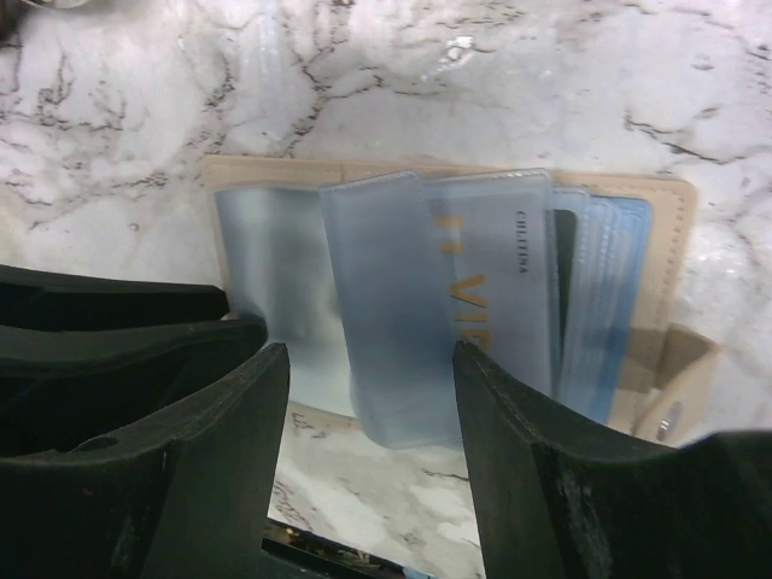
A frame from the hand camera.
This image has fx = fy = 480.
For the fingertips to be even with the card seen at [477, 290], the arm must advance 0.01 meters.
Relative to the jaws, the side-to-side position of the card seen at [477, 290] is 0.03 meters to the right.
